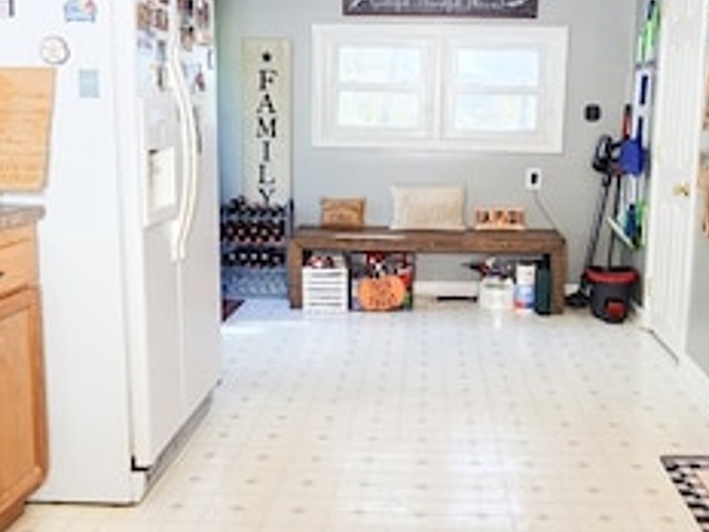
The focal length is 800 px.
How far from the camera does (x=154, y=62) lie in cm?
239

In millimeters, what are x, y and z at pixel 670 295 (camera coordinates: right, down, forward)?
(1596, 142, 3911)

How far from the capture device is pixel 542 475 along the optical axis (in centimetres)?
265

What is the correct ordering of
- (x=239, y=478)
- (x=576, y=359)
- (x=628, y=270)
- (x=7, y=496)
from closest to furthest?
(x=7, y=496), (x=239, y=478), (x=576, y=359), (x=628, y=270)

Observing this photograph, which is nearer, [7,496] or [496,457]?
[7,496]

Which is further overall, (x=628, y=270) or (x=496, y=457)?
(x=628, y=270)

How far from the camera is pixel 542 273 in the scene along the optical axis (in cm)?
490

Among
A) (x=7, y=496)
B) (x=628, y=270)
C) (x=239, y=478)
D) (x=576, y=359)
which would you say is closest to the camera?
(x=7, y=496)

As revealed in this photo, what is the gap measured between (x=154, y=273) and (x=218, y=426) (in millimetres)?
838

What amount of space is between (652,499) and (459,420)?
86 cm

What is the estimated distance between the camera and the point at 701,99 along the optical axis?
336 cm

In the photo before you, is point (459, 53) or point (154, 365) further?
point (459, 53)

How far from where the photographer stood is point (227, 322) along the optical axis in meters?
4.64

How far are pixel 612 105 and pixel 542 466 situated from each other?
3168 millimetres

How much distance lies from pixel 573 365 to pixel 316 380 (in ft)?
4.10

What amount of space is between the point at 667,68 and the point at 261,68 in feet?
8.55

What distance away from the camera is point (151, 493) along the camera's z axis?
256 centimetres

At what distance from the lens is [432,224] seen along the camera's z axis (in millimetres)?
5273

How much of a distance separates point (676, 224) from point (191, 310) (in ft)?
7.63

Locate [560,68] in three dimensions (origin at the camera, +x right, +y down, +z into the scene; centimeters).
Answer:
(138, -131, 515)

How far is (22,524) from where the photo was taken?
7.89ft

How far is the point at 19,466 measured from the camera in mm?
2285

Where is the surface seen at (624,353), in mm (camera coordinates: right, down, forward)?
(1399, 443, 4031)
